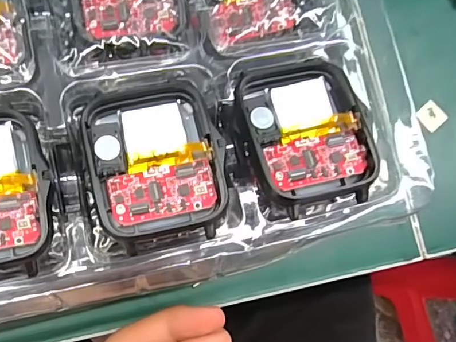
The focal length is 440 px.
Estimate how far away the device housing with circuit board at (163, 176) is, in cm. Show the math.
Edge pixels: (149, 89), (177, 235)
Real span ≈ 4.3 cm
Span in pixels = √((177 - 149)² + (235 - 89)²) = 149 px
Depth = focal length × real span / span in pixels = 440 × 4.3 / 149 = 12.7 cm
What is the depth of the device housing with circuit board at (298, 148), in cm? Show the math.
Edge pixels: (284, 66), (332, 201)
Real span ≈ 4.4 cm
Span in pixels = √((332 - 284)² + (201 - 66)²) = 143 px
Depth = focal length × real span / span in pixels = 440 × 4.4 / 143 = 13.5 cm
